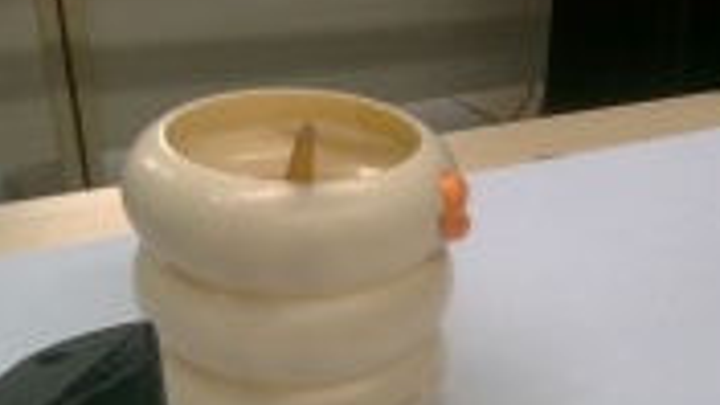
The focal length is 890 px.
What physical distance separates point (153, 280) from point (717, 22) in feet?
4.572

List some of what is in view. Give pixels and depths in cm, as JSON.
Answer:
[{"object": "cup", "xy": [292, 280], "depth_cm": 25.3}]

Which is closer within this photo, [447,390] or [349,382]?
[349,382]

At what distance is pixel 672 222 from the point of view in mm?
461

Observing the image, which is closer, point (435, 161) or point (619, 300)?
point (435, 161)

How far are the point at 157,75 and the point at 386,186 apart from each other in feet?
4.550

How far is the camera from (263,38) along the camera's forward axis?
5.462 feet

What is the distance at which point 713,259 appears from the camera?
0.424m

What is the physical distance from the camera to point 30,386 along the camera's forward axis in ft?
0.247

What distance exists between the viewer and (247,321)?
26.2 centimetres

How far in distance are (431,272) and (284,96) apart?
0.085 m

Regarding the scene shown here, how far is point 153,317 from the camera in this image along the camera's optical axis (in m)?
0.282

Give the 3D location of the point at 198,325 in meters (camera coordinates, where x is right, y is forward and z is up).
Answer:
(-0.046, 0.268, -0.036)

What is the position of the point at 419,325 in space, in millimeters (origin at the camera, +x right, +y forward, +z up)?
(19, 281, -39)

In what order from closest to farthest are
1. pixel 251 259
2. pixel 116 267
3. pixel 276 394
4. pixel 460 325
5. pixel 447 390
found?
pixel 251 259
pixel 276 394
pixel 447 390
pixel 460 325
pixel 116 267

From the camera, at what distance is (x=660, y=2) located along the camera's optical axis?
151.0 centimetres

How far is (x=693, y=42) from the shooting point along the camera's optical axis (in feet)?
4.999

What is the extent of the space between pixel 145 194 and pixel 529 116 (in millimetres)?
1964
